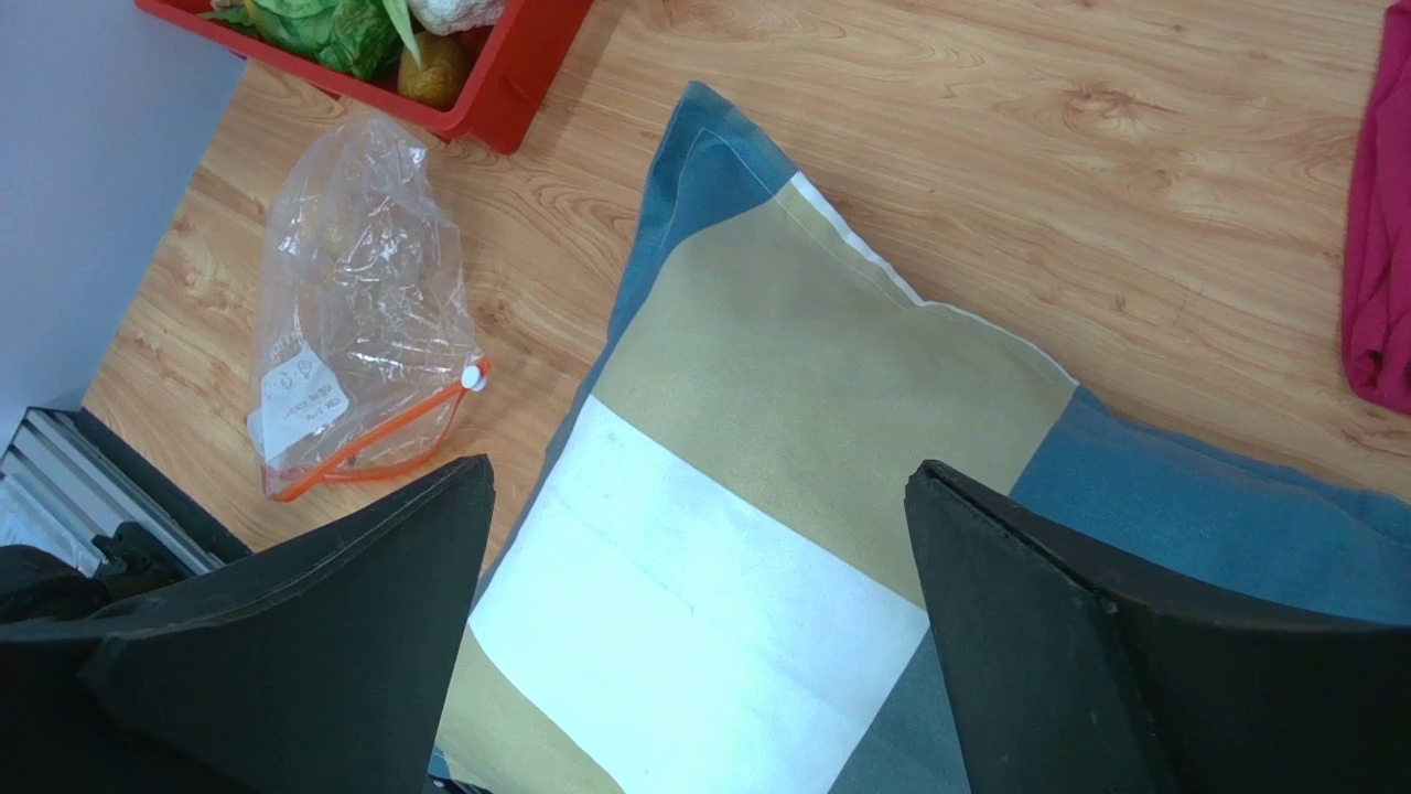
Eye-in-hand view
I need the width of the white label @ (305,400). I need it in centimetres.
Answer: I'd put it at 5.5 centimetres.
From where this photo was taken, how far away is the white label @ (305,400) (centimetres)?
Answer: Roughly 50.6 centimetres from the viewpoint.
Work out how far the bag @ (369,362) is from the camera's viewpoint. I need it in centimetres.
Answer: About 50.2 centimetres.
